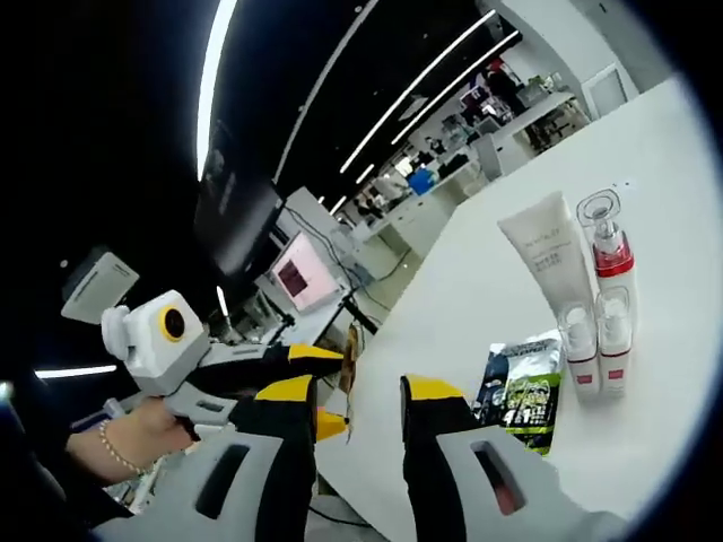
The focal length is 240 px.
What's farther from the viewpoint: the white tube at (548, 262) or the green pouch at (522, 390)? The green pouch.
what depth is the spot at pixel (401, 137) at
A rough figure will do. 510 cm.
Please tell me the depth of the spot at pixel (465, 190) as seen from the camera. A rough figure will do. 251 cm.
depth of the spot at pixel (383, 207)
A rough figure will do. 477 cm.
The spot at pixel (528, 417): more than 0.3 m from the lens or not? No.
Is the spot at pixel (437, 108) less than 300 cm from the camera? No.
